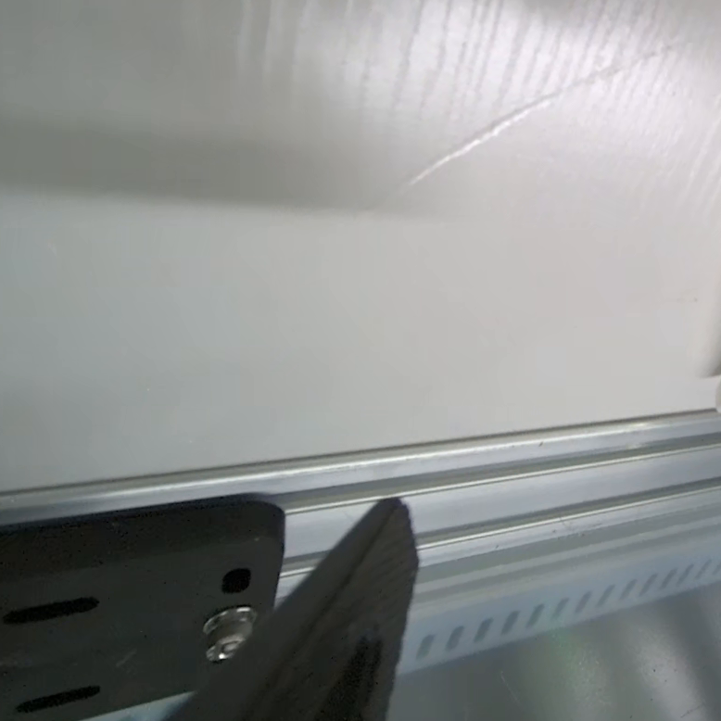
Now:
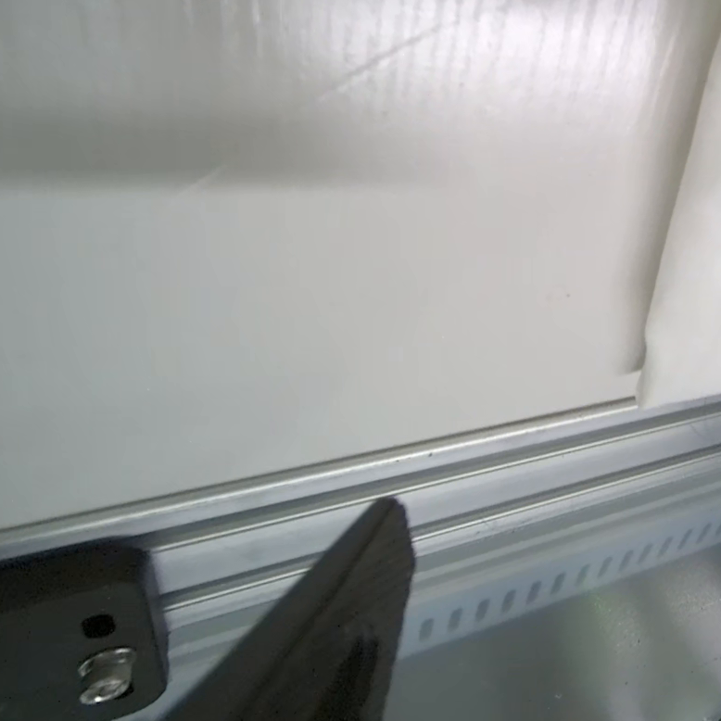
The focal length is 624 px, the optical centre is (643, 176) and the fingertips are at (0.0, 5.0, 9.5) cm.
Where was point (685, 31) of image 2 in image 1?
out of view
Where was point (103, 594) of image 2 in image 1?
[250, 547]
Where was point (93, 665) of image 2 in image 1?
[217, 622]
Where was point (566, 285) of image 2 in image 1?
[690, 281]
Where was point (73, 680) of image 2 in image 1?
[201, 635]
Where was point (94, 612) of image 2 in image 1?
[237, 565]
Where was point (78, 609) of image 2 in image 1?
[224, 560]
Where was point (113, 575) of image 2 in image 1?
[261, 529]
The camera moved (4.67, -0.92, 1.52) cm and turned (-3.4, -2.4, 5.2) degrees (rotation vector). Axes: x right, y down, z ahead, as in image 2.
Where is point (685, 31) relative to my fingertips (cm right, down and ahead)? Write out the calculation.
Same point in image 1: out of view, so can't triangulate
Estimated depth ~ 13.4 cm
Right of the camera ~ 0.9 cm
Down from the camera ~ -2.9 cm
From the fingertips = (right, down, depth) - fingertips = (0.9, -2.9, 13.4) - (0.0, 5.0, 9.5) = (0.9, -7.9, 3.9) cm
Would the fingertips close on that exact spot? no
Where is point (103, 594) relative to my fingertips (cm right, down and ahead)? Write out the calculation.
Same point in image 1: (250, 547)
Lens distortion: small
Without the rotation = (250, 547) rotated by (3.4, 2.4, -5.2) degrees = (329, 521)
Disparity in x = 329 - 103 = 226 px
Pixels from centre = 329 - 643 = -314 px
Depth = (focal length * move right - pixels from centre * move ahead) / disparity = (624 * 4.67 - (-314) * 1.52) / 226 = (2914.08 - (-477.28)) / 226 = 3391.36 / 226 = 15.0 cm
Right of the camera ~ -13.0 cm
Down from the camera ~ 9.4 cm
From the fingertips = (right, down, depth) - fingertips = (-13.0, 9.4, 15.0) - (0.0, 5.0, 9.5) = (-13.0, 4.4, 5.5) cm
Would the fingertips close on that exact spot? no
